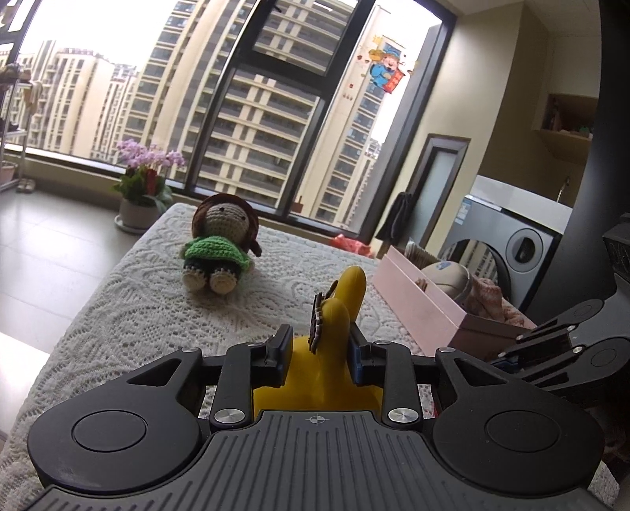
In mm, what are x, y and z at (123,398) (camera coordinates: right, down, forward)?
(-48, 35, 56)

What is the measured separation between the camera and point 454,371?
0.074 m

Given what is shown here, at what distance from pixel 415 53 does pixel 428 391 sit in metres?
2.462

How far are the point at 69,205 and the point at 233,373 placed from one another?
205.4 cm

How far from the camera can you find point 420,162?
1.887 m

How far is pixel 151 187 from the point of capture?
1.428m

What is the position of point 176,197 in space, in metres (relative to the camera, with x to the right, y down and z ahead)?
(-0.908, -0.393, 1.743)

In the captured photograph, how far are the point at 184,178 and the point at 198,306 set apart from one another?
1.849 meters

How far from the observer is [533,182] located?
57.63 inches

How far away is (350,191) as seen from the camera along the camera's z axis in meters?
2.163

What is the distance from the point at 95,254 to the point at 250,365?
1456mm

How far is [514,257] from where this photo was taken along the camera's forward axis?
102.8 centimetres

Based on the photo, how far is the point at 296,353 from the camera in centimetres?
11.9

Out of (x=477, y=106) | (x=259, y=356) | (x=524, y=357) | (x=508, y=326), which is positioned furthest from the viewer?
(x=477, y=106)

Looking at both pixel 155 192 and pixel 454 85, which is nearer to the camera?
pixel 155 192

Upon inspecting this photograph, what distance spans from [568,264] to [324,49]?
1.877 meters

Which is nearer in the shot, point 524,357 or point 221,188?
point 524,357

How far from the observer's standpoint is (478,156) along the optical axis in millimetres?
1386

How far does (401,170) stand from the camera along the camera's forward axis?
81.56 inches

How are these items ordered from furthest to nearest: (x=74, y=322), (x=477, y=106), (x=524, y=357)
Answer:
1. (x=477, y=106)
2. (x=524, y=357)
3. (x=74, y=322)

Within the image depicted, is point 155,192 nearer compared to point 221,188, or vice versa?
point 155,192

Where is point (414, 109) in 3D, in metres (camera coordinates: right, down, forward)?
(0.749, -1.130, 1.953)

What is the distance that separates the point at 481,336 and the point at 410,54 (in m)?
2.346
